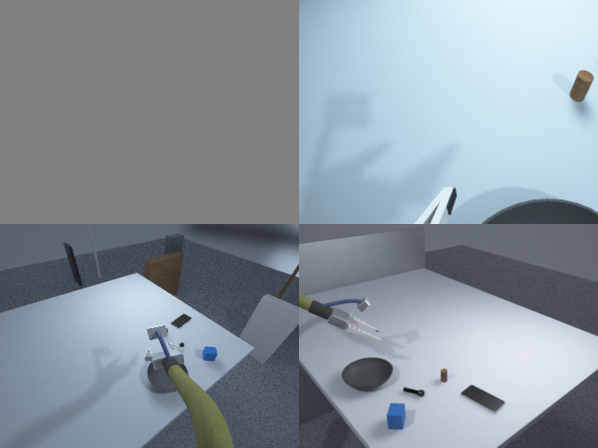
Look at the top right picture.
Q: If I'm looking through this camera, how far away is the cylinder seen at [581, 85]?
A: In this image, the depth of the cylinder seen at [581, 85] is roughly 30.7 centimeters.
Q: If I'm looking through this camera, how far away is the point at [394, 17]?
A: In this image, the depth of the point at [394, 17] is roughly 53.5 centimeters.
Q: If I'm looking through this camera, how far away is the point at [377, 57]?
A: In this image, the depth of the point at [377, 57] is roughly 44.8 centimeters.
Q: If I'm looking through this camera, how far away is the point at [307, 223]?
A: In this image, the depth of the point at [307, 223] is roughly 27.2 centimeters.
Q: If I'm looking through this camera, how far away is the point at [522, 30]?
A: In this image, the depth of the point at [522, 30] is roughly 45.8 centimeters.
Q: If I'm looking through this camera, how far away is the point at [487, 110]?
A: In this image, the depth of the point at [487, 110] is roughly 34.5 centimeters.
